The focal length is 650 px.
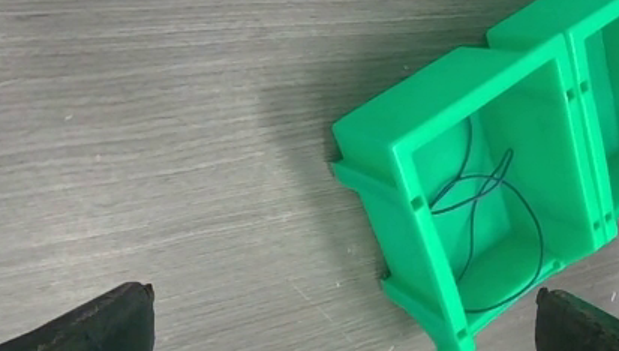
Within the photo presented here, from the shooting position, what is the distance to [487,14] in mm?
404

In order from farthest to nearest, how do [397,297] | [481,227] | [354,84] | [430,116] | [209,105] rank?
[481,227] → [397,297] → [354,84] → [209,105] → [430,116]

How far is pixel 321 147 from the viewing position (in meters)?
0.37

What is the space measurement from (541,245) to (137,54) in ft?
0.92

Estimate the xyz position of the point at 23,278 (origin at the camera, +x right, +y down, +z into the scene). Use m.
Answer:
(-0.135, 0.049, 0.313)

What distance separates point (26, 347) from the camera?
102mm

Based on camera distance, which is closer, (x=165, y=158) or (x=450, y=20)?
(x=165, y=158)

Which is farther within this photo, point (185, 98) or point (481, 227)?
point (481, 227)

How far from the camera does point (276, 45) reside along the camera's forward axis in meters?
0.34

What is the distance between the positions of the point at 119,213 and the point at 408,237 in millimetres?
152

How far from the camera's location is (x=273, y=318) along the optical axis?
1.257 ft

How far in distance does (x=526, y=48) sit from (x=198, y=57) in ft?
0.57

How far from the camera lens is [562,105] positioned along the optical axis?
358 mm

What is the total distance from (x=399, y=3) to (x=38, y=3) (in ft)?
0.62

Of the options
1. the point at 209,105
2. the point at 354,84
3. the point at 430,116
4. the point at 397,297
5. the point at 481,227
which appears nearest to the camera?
the point at 430,116

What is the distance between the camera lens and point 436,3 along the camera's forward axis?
38.5cm

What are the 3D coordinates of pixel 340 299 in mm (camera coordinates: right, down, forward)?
(21, 78, 403)

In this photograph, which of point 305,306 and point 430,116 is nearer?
point 430,116

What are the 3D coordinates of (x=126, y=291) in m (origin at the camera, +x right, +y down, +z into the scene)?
(-0.037, 0.024, 0.135)

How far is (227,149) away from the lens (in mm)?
346

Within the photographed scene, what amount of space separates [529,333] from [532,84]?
0.742 feet

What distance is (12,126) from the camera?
11.68 inches

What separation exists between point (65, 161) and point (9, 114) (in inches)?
1.21
